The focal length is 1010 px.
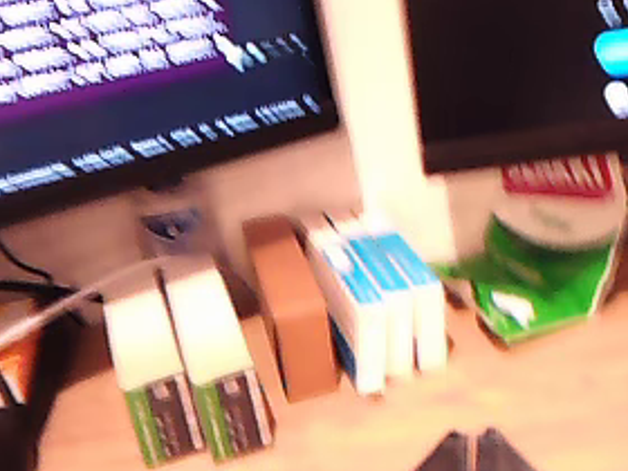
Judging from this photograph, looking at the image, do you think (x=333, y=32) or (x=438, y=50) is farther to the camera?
(x=333, y=32)

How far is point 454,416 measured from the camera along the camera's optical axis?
1.704ft

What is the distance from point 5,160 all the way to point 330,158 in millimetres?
207

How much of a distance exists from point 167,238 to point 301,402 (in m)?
0.163

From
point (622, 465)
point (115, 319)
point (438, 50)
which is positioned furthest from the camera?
point (115, 319)

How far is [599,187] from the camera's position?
59.1 centimetres

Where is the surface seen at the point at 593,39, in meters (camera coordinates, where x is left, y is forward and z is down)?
(-0.141, 0.502, -0.100)

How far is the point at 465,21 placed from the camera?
51.1 centimetres

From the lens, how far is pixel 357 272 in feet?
1.913

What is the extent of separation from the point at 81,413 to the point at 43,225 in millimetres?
131

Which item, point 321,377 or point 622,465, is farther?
point 321,377

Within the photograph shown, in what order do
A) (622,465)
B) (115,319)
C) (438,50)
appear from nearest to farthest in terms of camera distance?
(622,465) → (438,50) → (115,319)

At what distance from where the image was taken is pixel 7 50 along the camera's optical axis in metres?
0.511

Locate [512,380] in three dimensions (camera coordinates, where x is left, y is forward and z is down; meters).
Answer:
(-0.107, 0.541, 0.079)

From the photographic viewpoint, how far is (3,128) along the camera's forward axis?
1.703ft

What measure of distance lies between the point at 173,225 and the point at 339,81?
14.1cm

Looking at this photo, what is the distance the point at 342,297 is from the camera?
0.567m

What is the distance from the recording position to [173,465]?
20.75 inches

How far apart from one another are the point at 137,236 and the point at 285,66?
163mm

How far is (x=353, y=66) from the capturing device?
625 millimetres

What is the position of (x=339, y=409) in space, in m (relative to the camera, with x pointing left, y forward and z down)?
(-0.014, 0.547, 0.094)

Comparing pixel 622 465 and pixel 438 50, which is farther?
pixel 438 50

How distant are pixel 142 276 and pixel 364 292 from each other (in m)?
0.155
